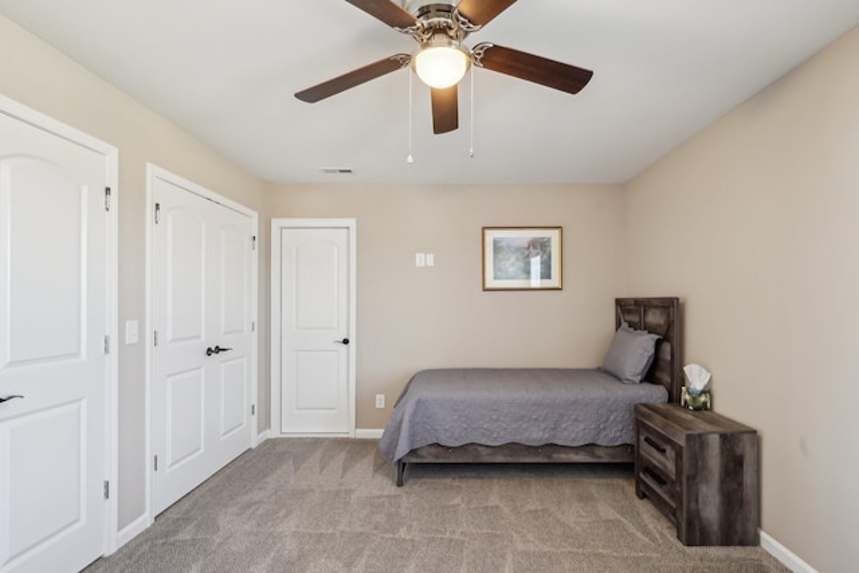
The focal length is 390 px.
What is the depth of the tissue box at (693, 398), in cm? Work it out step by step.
Endpoints: (680, 398), (710, 398)
Actual size: about 18.9 cm
Size in the image = 710 - 680 = 30 px
Distance from the camera = focal length * actual size / size in the image = 390 * 18.9 / 30 = 245.7 cm
